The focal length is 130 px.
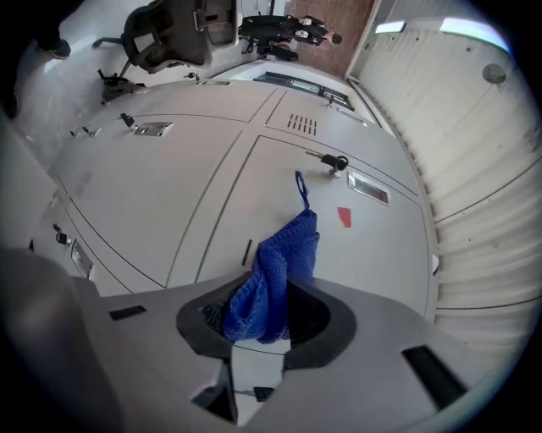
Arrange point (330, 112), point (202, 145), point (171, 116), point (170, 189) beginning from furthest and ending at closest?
point (330, 112) → point (171, 116) → point (202, 145) → point (170, 189)

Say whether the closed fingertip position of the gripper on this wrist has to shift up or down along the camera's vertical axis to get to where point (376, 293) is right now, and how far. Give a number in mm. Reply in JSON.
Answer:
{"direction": "down", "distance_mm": 56}

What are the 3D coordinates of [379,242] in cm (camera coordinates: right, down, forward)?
(16.6, 4.3, 15.5)

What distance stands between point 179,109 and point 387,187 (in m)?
0.49

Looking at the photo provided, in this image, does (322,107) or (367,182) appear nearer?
(367,182)

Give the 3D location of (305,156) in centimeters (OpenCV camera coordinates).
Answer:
(5.8, -9.5, 19.6)

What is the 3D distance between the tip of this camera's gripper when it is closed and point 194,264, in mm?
75

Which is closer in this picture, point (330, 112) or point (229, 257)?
point (229, 257)

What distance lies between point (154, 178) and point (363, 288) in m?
0.33

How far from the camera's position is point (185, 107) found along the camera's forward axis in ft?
0.73

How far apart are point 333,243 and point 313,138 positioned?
197mm

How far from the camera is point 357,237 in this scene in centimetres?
15.4

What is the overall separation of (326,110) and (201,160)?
35.4 centimetres

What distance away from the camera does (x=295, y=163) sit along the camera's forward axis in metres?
0.19

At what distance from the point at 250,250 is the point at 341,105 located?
10.471 ft

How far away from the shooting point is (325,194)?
0.568ft

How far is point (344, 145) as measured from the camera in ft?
0.74

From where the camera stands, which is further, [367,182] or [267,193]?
[367,182]

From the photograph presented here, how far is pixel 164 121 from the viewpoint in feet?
0.65

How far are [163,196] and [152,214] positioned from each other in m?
0.03

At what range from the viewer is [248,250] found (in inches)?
5.24

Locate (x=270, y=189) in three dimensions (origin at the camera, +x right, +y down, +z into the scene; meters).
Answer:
(0.001, -0.032, 0.164)

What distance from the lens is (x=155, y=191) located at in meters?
0.14

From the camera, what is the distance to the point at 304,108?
0.872 feet

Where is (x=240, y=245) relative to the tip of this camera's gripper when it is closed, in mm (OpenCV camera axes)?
(-25, -18, 27)

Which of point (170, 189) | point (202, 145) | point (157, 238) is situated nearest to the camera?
point (157, 238)

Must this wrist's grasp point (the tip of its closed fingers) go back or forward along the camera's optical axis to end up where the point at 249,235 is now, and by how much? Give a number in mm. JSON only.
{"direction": "forward", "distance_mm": 33}
